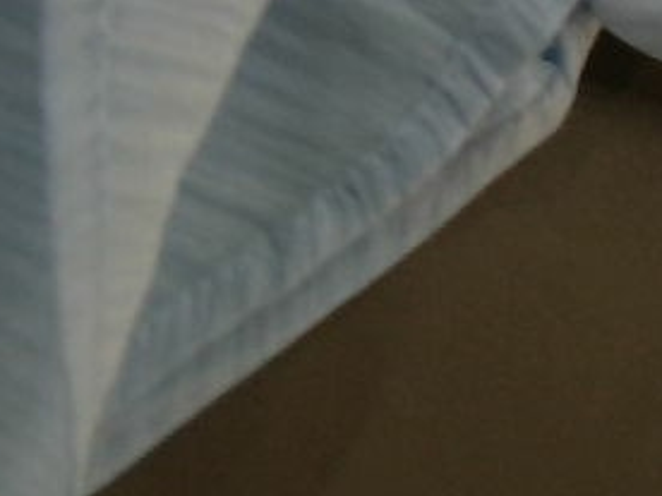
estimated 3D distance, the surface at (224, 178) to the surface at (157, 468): 4.3 centimeters
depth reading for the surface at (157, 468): 16.6 centimeters
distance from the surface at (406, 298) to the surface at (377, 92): 3.2 centimeters
